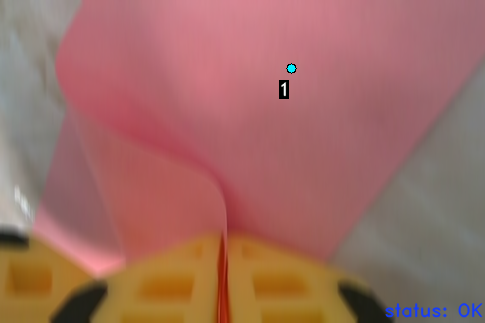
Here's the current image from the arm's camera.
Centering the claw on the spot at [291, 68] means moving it 1 centimeter right and 5 centimeters up.
